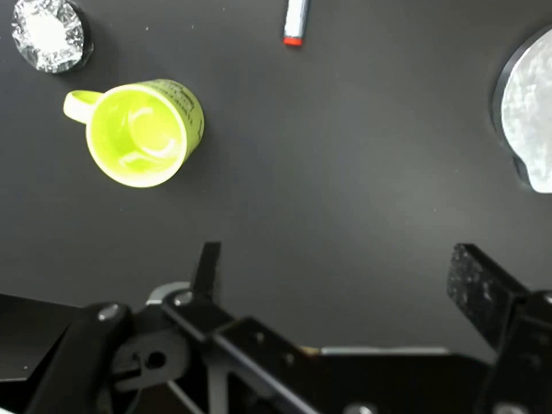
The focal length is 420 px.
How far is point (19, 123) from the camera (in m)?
0.46
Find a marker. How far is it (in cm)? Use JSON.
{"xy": [289, 37], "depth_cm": 40.3}
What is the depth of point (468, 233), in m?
0.48
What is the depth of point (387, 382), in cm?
8.7
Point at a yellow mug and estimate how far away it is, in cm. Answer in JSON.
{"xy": [143, 119], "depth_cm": 41.5}
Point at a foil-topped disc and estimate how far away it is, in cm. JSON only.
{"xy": [48, 25], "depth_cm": 40.4}
